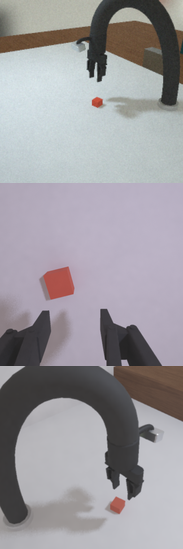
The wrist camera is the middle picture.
The distance from the camera to the block near (59,283) comes out to 232 millimeters.
From the lens, the spot at pixel (29,220) is about 238 millimeters away.
The spot at pixel (140,278) is at a depth of 265 millimeters.
The segment joining the block near (59,283) and the spot at pixel (24,223) has a length of 98 millimeters.
From the lens, the spot at pixel (165,344) is about 296 millimeters away.
The picture puts the spot at pixel (24,223) at a depth of 238 millimeters.
In this image, the depth of the spot at pixel (45,215) is roughly 237 millimeters.
